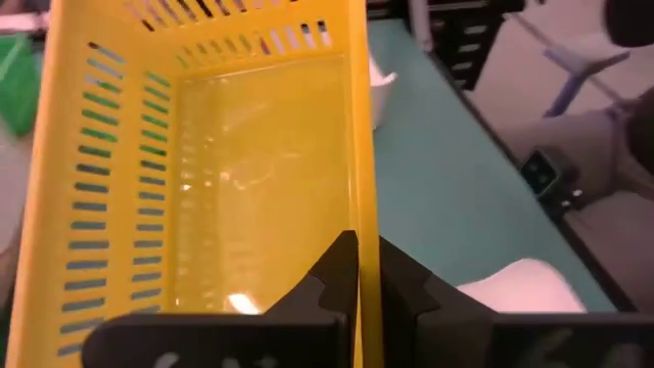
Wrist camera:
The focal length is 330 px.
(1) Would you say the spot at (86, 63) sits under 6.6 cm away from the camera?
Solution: No.
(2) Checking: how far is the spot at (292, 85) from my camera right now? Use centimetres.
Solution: 17.7 cm.
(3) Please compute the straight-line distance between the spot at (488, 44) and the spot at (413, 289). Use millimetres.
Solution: 792 mm.
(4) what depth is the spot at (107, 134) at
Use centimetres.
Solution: 14.3 cm.
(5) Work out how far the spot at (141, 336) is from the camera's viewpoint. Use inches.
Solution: 1.4 in.
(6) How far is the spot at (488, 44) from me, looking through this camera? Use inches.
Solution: 27.9 in.
